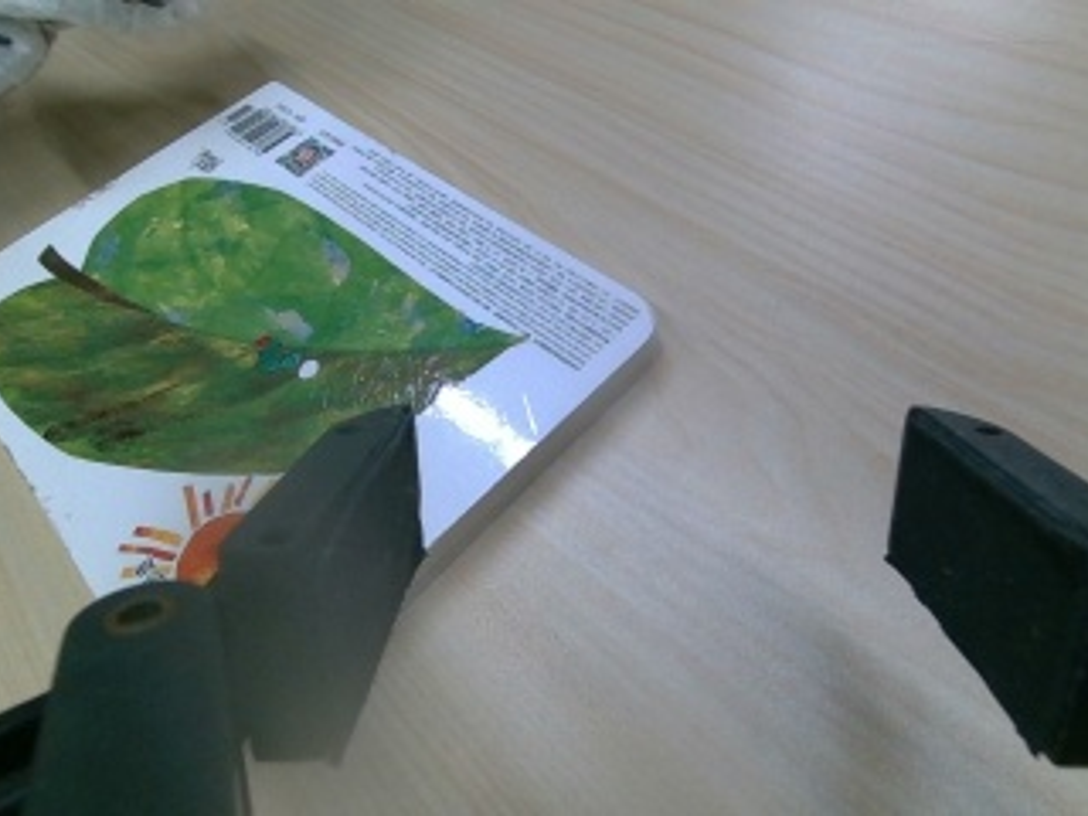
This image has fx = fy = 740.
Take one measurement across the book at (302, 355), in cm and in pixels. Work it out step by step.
Physical size ≈ 12.7 cm
Edge pixels: (48, 516), (511, 224)
Apparent size = √((511 - 48)² + (516 - 224)²) = 547 px
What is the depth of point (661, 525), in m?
0.151
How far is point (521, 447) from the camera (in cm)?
15.4
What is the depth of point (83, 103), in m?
0.300
